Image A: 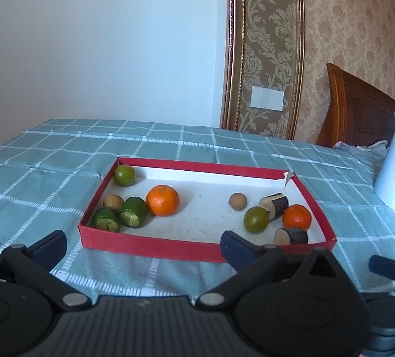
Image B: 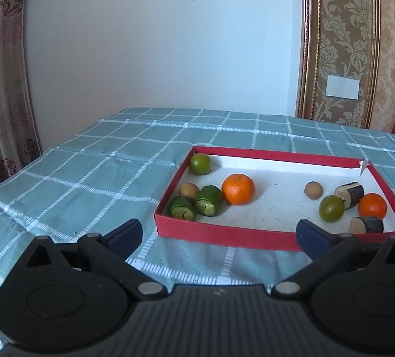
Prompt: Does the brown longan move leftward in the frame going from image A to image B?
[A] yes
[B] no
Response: B

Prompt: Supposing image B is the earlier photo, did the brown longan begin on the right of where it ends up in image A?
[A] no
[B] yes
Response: B

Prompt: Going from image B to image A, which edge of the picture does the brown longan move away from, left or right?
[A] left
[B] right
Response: B

